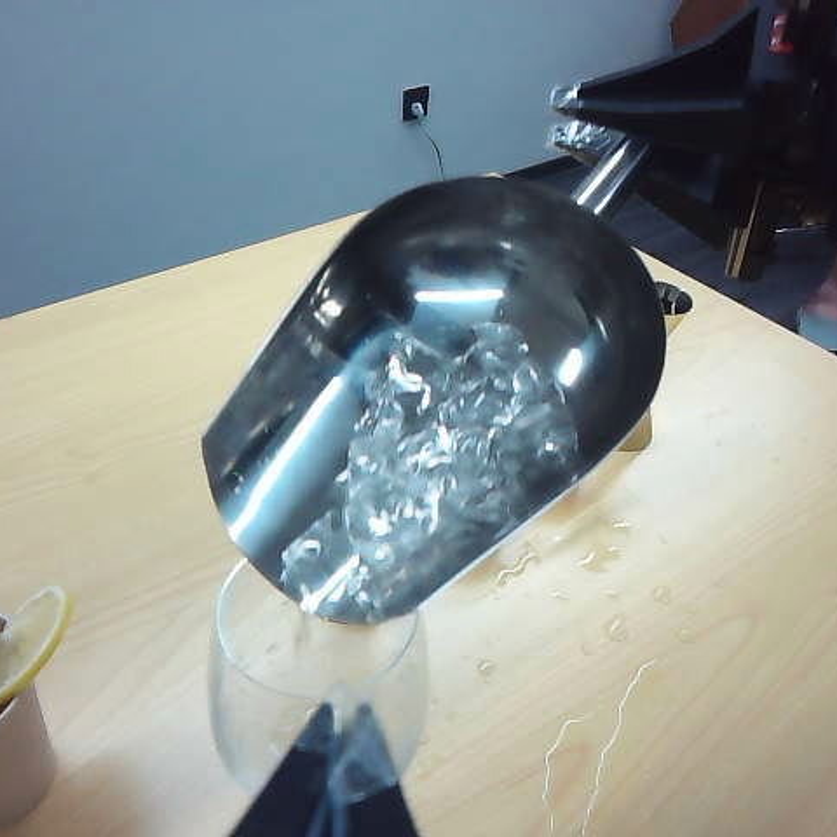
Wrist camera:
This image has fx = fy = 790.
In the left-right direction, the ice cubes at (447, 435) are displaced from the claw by 17 millimetres to the right.
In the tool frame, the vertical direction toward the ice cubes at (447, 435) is down.
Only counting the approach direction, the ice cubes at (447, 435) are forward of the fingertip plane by 159 millimetres.
